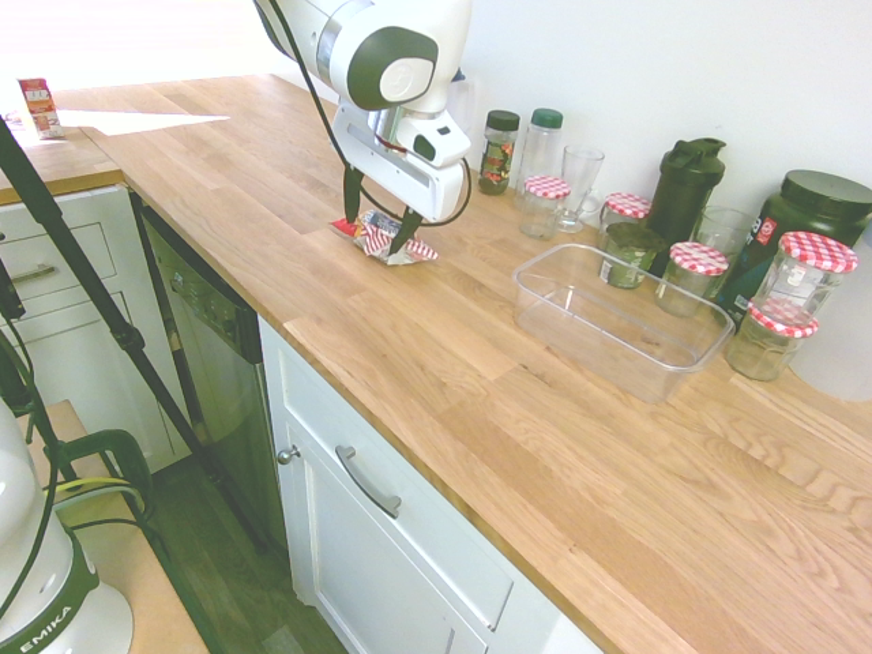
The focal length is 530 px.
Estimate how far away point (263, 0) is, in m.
0.514
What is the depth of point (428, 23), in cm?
52.7
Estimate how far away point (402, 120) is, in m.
0.610
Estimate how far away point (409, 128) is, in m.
0.611
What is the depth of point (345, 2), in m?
0.504
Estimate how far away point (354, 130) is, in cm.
69.0
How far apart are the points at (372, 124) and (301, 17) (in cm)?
14.3
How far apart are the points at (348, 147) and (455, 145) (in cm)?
16.0
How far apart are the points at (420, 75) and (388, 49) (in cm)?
5.1
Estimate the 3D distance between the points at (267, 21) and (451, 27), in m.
0.188
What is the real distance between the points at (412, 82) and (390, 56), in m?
0.043
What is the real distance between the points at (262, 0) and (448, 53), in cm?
19.1
